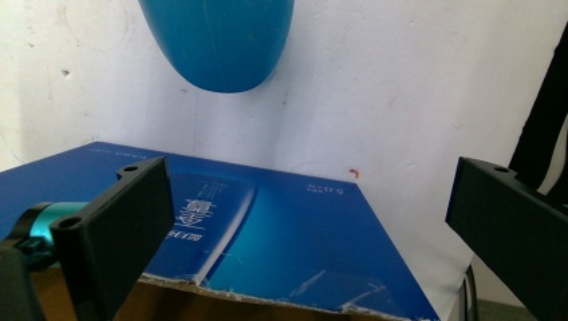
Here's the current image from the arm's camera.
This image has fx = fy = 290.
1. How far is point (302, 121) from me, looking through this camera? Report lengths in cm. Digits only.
26.2
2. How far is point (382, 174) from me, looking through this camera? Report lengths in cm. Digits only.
27.8
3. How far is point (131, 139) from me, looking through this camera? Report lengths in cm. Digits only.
26.6
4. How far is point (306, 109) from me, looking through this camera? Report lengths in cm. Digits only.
25.9
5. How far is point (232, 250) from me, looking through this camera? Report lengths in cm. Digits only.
14.2
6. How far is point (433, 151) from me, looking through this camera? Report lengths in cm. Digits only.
27.2
